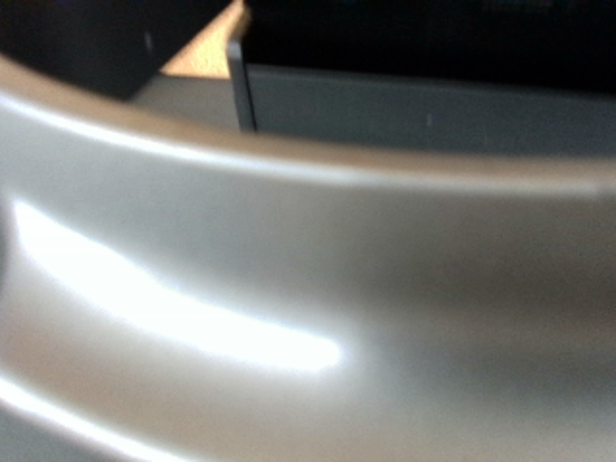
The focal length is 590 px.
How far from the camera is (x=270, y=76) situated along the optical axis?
0.589ft

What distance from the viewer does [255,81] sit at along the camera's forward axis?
18.2 cm

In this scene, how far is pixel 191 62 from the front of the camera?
0.556m

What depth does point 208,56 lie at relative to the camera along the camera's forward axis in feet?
1.791

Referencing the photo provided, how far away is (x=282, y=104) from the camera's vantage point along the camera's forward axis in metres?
0.186

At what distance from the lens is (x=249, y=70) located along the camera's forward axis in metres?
0.180

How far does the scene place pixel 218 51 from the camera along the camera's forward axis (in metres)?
0.539

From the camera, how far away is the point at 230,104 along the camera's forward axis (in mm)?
537

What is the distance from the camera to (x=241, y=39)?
0.175 m
